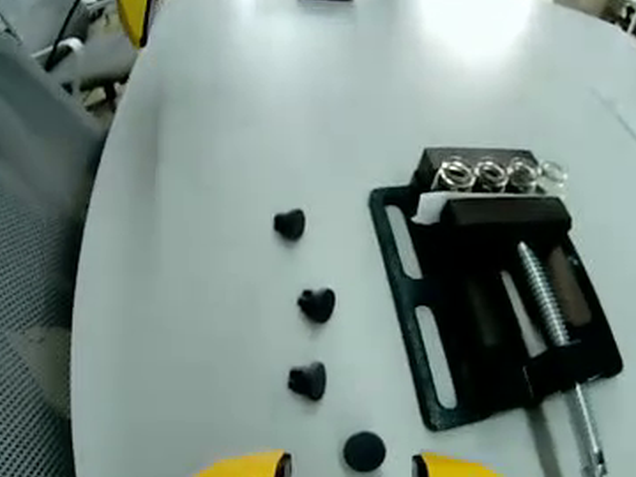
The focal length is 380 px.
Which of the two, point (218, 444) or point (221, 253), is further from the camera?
point (221, 253)

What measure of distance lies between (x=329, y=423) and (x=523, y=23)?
685 millimetres

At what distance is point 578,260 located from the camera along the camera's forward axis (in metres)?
0.210

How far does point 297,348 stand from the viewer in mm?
185

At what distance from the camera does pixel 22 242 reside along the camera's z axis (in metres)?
0.199

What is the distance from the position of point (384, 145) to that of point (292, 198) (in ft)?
0.286

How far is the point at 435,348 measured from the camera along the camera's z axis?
181 millimetres

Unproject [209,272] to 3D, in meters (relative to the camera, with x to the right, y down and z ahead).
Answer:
(-0.063, 0.019, 0.211)

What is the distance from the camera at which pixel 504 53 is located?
1.345 ft

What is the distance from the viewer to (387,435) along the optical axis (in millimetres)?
158

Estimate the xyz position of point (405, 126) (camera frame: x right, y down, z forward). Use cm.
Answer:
(7.0, -9.3, 29.4)

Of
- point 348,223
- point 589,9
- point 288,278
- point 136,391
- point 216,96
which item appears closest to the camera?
point 136,391

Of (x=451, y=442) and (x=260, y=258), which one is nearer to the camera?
(x=451, y=442)

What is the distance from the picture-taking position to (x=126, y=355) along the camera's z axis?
0.181m

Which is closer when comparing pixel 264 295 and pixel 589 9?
pixel 264 295

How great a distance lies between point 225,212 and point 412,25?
383 mm

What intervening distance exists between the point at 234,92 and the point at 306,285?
0.211 m

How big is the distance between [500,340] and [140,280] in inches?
7.97

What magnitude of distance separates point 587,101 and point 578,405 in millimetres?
410

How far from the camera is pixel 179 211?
239 mm

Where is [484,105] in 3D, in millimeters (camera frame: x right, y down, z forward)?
(159, -134, 324)

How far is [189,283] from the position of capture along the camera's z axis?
0.679 ft

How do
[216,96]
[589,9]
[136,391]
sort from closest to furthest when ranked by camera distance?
[136,391]
[216,96]
[589,9]
